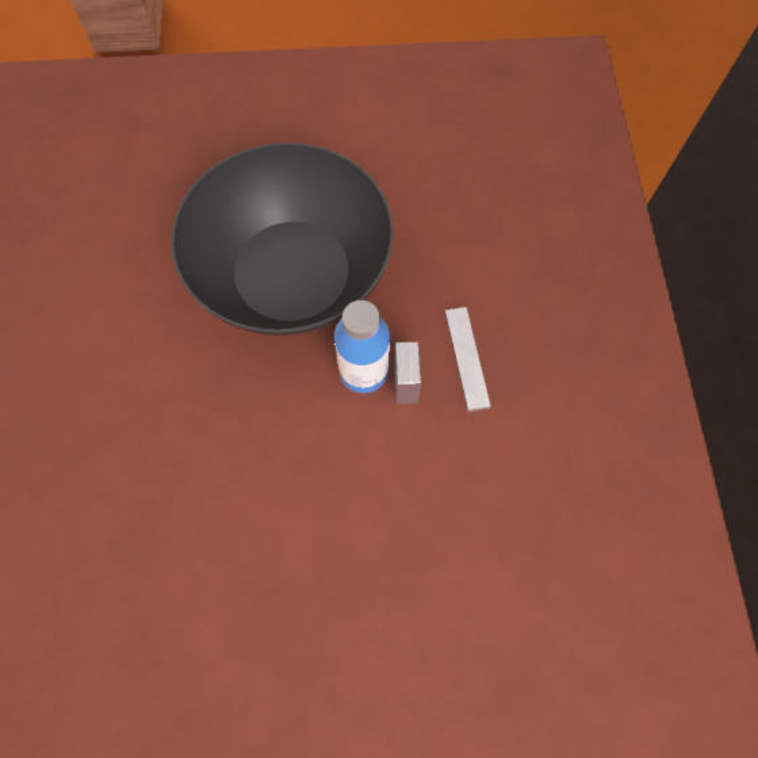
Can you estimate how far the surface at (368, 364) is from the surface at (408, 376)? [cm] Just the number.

3.8

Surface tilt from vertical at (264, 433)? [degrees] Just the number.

90

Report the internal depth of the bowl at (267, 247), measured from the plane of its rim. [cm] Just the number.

6.9

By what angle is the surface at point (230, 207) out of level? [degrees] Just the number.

55

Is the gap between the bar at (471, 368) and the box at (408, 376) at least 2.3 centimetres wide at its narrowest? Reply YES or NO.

YES.

